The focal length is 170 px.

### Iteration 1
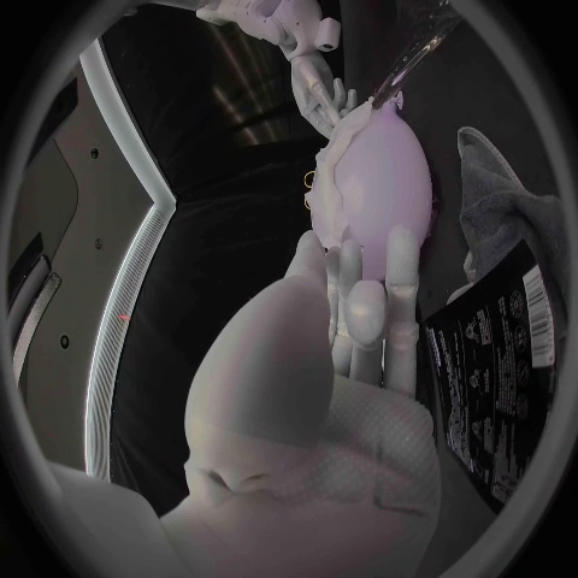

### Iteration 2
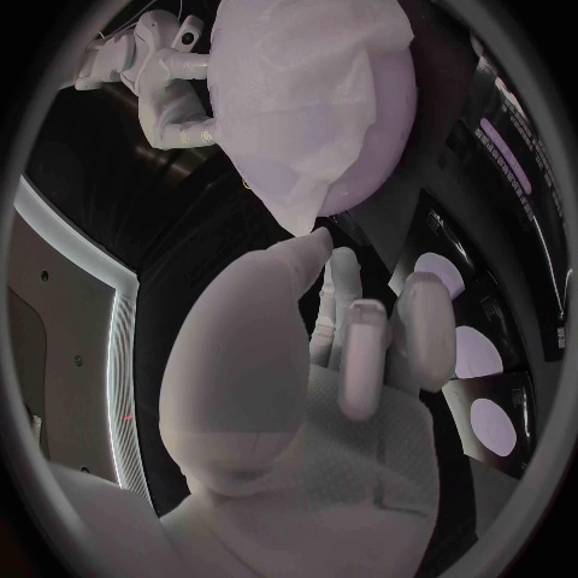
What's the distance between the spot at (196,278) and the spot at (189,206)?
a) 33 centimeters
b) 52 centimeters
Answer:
b) 52 centimeters
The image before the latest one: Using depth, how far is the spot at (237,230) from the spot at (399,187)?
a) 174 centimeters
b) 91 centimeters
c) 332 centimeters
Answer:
b) 91 centimeters
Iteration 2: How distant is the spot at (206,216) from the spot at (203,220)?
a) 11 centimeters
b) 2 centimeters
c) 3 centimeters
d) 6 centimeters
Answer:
c) 3 centimeters
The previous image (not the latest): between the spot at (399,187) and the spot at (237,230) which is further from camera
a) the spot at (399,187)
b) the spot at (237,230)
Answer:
b) the spot at (237,230)
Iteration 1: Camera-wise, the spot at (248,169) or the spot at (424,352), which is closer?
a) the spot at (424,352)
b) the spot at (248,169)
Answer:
a) the spot at (424,352)
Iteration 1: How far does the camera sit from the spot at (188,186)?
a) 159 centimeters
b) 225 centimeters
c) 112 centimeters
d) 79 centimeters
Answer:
c) 112 centimeters
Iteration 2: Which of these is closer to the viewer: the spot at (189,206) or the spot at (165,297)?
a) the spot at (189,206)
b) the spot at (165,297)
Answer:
b) the spot at (165,297)
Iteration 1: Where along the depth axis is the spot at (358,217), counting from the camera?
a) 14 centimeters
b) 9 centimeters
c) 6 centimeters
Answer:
a) 14 centimeters
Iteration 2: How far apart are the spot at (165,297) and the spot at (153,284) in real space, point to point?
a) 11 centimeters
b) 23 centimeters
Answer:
b) 23 centimeters
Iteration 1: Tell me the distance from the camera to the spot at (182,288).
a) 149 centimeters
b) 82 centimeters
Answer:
b) 82 centimeters
